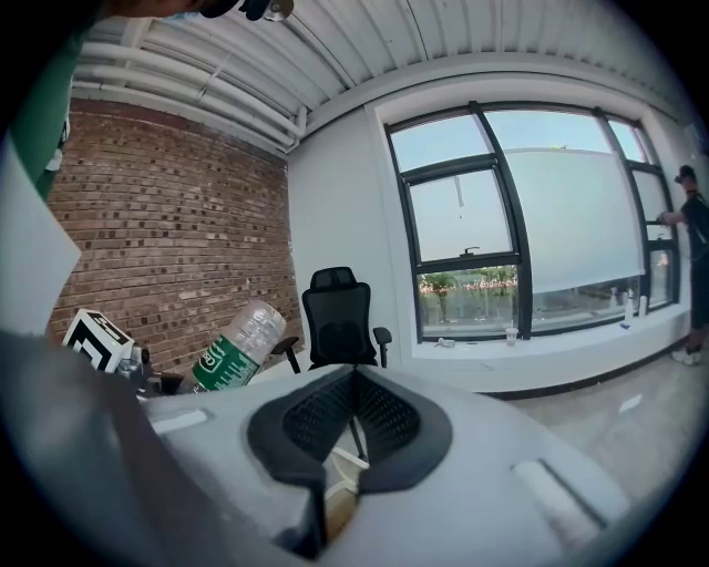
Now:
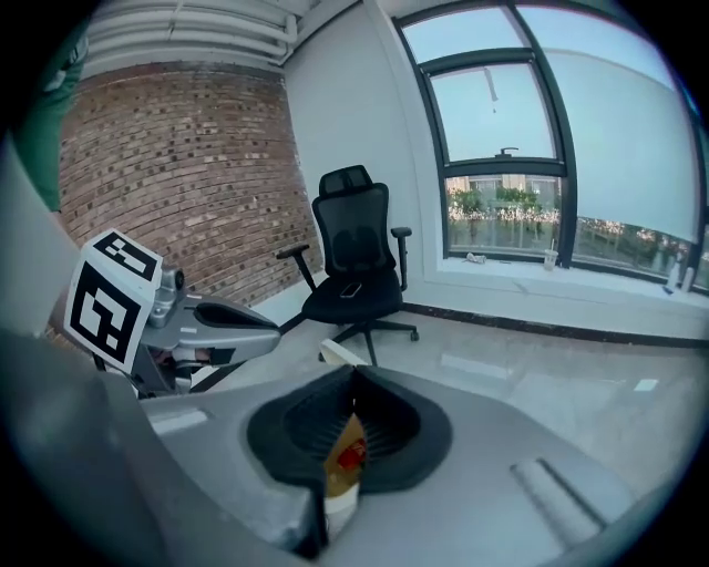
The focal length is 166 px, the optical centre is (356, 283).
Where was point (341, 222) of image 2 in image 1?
[328, 314]
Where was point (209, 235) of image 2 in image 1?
[201, 311]
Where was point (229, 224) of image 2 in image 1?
[221, 303]
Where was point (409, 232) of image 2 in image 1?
[389, 337]
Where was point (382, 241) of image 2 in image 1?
[364, 334]
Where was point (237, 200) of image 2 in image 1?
[231, 281]
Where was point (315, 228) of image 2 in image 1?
[300, 311]
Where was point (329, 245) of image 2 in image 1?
[315, 334]
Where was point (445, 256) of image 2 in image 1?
[419, 341]
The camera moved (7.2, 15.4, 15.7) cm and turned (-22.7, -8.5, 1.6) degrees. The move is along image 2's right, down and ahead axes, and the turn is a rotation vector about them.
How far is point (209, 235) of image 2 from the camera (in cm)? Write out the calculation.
In image 1: (201, 311)
Lens distortion: too large to triangulate
Depth ≈ 88.3 cm
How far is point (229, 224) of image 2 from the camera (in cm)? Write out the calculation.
In image 1: (221, 303)
Lens distortion: too large to triangulate
Depth ≈ 98.0 cm
